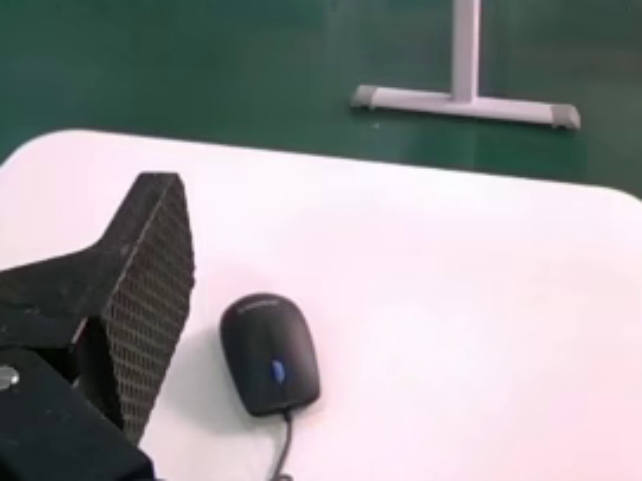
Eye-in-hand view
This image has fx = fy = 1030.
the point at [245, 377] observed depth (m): 0.648
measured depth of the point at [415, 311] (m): 0.720
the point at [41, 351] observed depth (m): 0.120
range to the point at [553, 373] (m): 0.669
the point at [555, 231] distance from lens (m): 0.776
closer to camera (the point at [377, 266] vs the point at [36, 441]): point at [36, 441]
